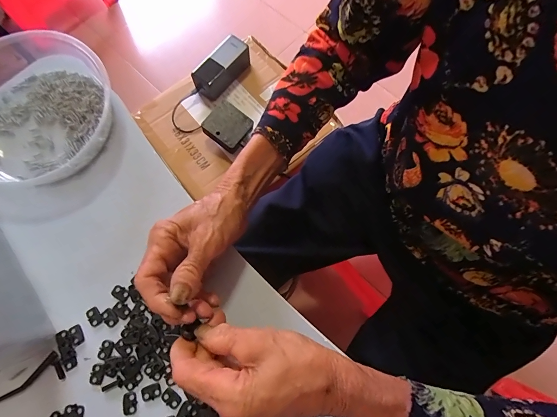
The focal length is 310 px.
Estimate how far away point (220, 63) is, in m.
0.624
